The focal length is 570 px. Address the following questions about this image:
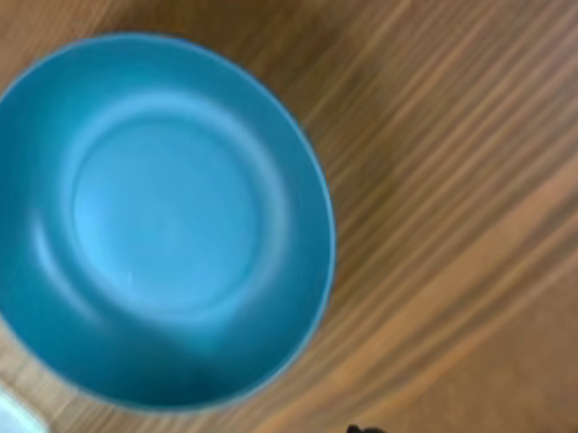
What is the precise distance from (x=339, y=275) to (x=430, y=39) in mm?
124

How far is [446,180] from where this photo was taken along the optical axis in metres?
0.299

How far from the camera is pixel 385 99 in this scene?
11.57 inches

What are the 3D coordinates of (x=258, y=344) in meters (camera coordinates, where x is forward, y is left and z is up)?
(0.300, 0.017, -0.067)

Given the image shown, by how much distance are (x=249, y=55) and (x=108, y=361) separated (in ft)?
0.607

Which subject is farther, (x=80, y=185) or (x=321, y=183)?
(x=80, y=185)

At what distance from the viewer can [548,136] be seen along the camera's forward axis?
0.950ft

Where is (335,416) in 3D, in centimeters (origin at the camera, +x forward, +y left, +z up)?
(33.6, -2.6, -11.6)

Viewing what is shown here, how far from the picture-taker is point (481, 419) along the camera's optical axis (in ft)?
1.066

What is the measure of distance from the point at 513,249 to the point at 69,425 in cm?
29.2

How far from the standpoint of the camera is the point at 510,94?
11.31 inches

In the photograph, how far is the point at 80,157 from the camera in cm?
31.3

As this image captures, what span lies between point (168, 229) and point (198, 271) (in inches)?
1.16

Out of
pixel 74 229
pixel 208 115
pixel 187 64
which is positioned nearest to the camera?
pixel 187 64

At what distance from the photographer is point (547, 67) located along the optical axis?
0.928ft

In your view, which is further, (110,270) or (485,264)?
(110,270)

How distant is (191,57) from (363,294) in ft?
0.501

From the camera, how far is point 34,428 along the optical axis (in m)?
0.369

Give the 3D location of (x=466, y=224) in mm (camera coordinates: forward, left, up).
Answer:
(303, -85, -4)

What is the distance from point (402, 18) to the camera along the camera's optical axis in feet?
0.935

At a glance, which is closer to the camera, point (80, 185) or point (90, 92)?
point (90, 92)

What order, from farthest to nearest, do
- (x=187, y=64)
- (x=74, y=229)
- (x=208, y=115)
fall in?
1. (x=74, y=229)
2. (x=208, y=115)
3. (x=187, y=64)

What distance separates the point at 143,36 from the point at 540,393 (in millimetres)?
268
